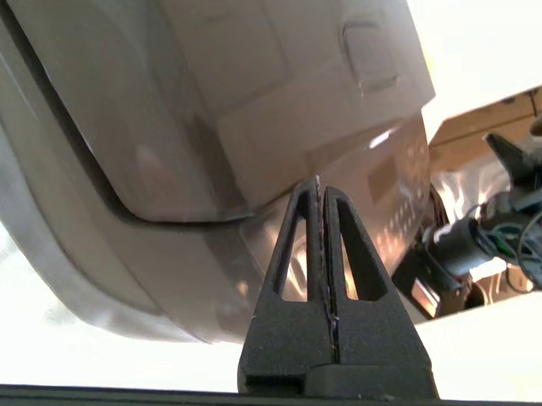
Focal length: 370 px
**Tell me if the point at (151, 358) is nearer to the camera than 70cm. Yes or no?**
Yes.

**The point at (440, 288) closer than 100cm to the lens? Yes or no?**
Yes.

**I want to know how far the point at (500, 240) is from the point at (5, 326). Round it.**
54cm.

**Distance of the point at (5, 326) from the lens? Round it.**
23cm.

**Is the point at (500, 240) more remote from the camera than the point at (18, 310)? Yes or no?**
Yes.

**Measure the straight-line distance from the point at (460, 250) to the point at (440, 288). Round it.**
7cm.

**Which is closer to the camera if you compare the point at (74, 333) and the point at (460, 250)?**
The point at (74, 333).

**What's the straight distance from the point at (151, 358) over to the point at (18, 310)? Round it.**
10cm.

